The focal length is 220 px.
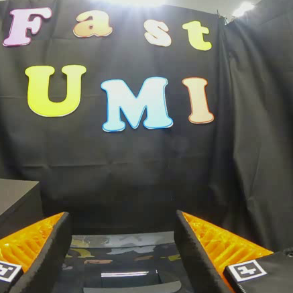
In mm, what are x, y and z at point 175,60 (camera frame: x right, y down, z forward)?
(172, -542, 1129)

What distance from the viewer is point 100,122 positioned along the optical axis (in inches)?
39.68

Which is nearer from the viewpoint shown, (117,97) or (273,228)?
(273,228)

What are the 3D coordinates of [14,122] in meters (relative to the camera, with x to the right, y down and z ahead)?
(-0.620, -0.121, 0.896)

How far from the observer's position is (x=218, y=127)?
1.141 m

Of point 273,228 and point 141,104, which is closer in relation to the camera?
point 273,228

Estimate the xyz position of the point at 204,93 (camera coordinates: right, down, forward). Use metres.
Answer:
(0.325, -0.327, 1.145)

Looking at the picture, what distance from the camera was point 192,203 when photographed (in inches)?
43.16

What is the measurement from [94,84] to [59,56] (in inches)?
10.83

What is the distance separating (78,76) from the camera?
100.6 cm

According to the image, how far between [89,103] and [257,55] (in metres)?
0.934

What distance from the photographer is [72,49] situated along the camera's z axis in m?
1.011

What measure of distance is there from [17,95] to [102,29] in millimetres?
633

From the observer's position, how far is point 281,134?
2.837 ft

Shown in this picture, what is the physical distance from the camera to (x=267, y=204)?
840 mm

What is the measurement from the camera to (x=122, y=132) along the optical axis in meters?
1.026

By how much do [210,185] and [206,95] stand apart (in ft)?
1.839

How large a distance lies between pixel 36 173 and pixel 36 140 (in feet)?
0.589

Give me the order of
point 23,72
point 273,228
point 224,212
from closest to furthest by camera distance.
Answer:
point 273,228, point 23,72, point 224,212

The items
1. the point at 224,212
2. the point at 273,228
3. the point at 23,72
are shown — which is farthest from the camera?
the point at 224,212

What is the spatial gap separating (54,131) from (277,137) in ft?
3.384

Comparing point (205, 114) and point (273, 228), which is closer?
point (273, 228)

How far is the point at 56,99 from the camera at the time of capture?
971mm
